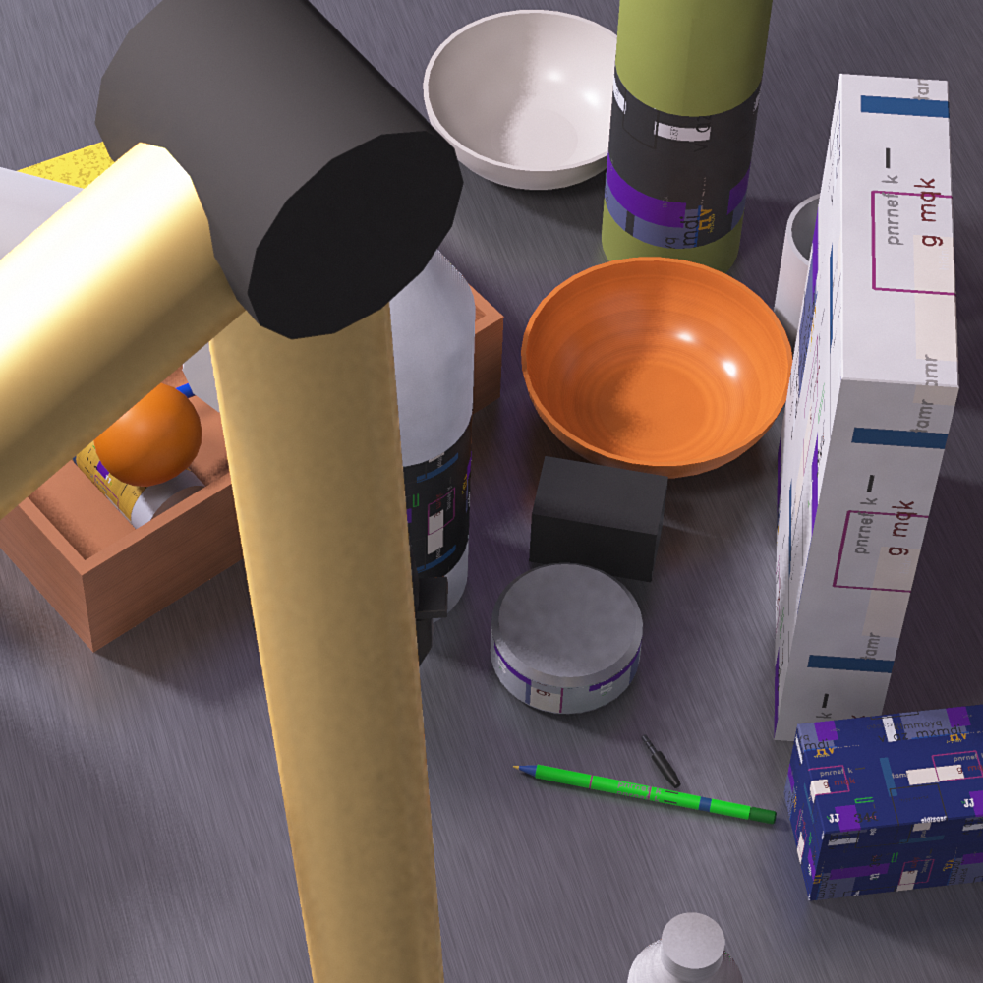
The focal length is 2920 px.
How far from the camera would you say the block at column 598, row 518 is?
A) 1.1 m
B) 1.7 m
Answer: B
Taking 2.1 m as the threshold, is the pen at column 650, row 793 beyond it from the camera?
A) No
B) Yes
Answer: A
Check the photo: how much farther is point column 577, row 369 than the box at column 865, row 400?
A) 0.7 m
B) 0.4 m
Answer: B
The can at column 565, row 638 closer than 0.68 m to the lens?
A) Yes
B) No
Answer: B
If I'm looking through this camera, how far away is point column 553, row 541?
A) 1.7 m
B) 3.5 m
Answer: A
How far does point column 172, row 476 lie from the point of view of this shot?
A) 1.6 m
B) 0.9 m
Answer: A
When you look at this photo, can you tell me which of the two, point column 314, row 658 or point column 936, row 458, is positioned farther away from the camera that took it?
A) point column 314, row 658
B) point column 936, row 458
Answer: B
